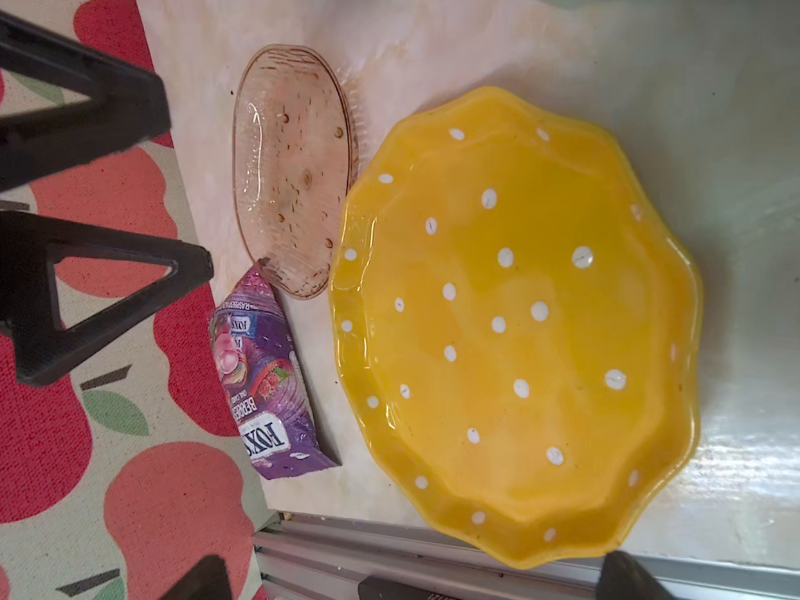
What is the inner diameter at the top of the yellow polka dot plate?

18.6 centimetres.

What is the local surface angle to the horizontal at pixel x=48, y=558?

88 deg.

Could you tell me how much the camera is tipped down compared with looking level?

43 deg.

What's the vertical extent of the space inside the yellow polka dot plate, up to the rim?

1.7 centimetres.

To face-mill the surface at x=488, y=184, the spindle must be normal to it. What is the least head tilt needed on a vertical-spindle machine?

1 deg.

